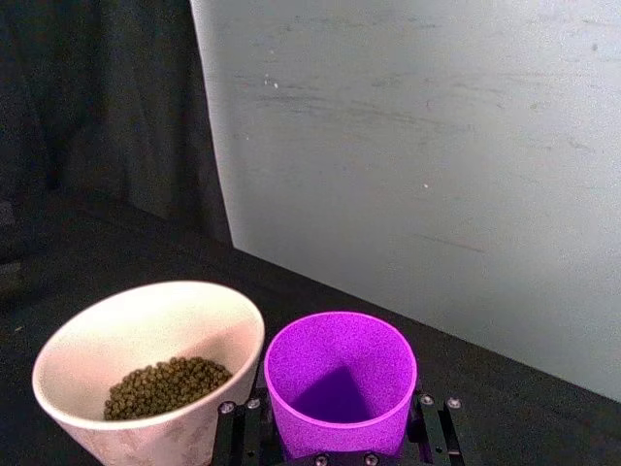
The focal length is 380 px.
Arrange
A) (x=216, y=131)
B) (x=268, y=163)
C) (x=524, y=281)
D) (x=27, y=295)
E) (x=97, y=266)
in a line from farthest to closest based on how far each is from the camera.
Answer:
(x=216, y=131) → (x=268, y=163) → (x=524, y=281) → (x=97, y=266) → (x=27, y=295)

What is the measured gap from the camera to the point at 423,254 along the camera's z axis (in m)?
0.684

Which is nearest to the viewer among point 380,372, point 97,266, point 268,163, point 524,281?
point 380,372

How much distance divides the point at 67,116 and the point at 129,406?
682mm

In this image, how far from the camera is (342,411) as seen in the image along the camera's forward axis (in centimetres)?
16.2

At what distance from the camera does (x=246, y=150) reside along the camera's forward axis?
0.855 m

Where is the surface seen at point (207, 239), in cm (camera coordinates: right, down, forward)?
(-14.5, 0.8, 54.0)

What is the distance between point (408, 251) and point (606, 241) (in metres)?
0.291

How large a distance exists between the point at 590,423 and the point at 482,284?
38.0 cm

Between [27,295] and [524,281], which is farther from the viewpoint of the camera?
[524,281]

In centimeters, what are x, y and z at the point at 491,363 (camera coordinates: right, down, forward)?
(15.6, 11.2, 32.6)

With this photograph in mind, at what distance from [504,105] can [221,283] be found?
450mm

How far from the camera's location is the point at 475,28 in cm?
51.6

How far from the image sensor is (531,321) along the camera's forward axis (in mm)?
614

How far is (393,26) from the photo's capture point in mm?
579

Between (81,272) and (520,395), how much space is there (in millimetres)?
480

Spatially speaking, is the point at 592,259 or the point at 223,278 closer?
the point at 223,278

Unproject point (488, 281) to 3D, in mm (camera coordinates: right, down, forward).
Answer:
(297, 79, 631)

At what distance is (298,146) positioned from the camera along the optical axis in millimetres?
766

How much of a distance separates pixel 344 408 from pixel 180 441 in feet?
0.326

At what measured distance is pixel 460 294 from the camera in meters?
0.670

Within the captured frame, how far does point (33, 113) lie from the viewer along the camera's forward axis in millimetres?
696

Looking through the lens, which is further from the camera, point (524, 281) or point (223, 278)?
point (524, 281)
